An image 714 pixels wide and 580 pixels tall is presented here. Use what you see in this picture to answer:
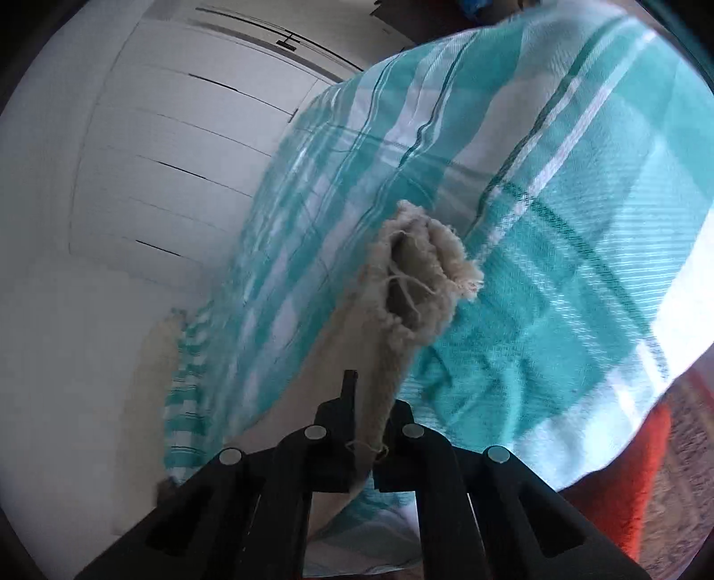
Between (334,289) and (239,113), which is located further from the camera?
(239,113)

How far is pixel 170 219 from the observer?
1.913 meters

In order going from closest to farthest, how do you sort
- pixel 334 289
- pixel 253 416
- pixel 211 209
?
pixel 334 289 → pixel 253 416 → pixel 211 209

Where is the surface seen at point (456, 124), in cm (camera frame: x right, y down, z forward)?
(7.7, -14.8, 17.8)

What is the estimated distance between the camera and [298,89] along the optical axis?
5.342ft

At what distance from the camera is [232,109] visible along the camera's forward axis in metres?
1.560

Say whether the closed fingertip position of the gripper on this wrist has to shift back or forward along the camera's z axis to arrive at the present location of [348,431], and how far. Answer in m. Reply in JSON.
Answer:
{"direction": "back", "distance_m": 0.051}

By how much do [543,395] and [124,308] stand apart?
270.1cm

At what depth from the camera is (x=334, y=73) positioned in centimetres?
175.4

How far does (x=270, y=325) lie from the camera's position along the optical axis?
47.2cm

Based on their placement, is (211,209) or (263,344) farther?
(211,209)

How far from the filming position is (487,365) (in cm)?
10.2

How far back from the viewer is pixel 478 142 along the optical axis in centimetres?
14.3

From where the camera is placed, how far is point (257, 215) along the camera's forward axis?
108.9 cm

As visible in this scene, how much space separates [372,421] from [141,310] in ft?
8.598

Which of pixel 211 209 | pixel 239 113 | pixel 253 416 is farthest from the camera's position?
pixel 211 209

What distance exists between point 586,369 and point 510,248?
0.058 metres

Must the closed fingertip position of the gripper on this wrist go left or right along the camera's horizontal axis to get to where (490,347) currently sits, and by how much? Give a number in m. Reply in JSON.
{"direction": "right", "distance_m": 0.051}

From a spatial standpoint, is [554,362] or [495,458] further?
[554,362]

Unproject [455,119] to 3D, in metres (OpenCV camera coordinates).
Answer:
(0.078, -0.154, 0.179)

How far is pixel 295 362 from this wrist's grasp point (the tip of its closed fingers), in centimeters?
21.7

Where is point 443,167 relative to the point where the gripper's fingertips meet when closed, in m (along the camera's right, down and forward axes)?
(0.061, -0.142, 0.052)

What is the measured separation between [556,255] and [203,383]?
143.2cm

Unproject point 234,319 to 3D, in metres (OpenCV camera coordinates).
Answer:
(-0.416, 0.041, 0.834)

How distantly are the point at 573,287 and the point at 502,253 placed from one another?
3.4 cm

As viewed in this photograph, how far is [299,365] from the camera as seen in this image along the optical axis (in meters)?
0.304

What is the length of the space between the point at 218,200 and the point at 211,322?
118.6 centimetres
